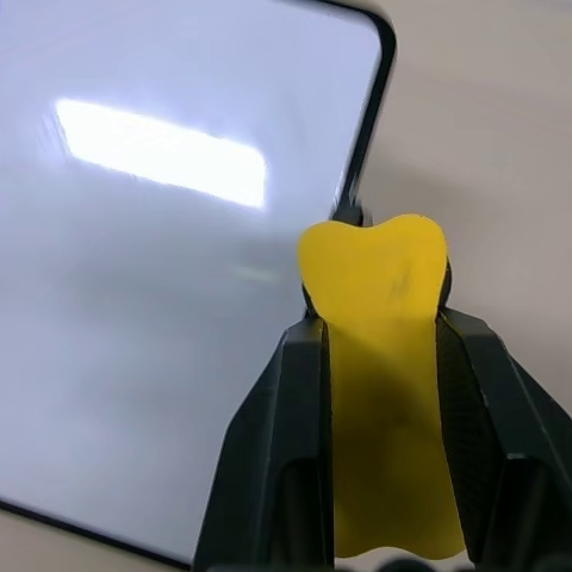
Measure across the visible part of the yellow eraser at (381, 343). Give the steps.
Real size ≈ 6.4 cm
Edge pixels: (370, 226), (401, 549)
Apparent size = √((401 - 370)² + (549 - 226)²) = 324 px
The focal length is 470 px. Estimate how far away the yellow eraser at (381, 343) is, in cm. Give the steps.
Distance = focal length × real size / apparent size = 470 × 6.4 / 324 = 9.3 cm
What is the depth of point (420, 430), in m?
0.095
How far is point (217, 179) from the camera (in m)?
0.156
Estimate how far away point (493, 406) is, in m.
0.066
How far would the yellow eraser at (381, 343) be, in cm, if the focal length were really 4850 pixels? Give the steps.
Distance = focal length × real size / apparent size = 4850 × 6.4 / 324 = 95.8 cm
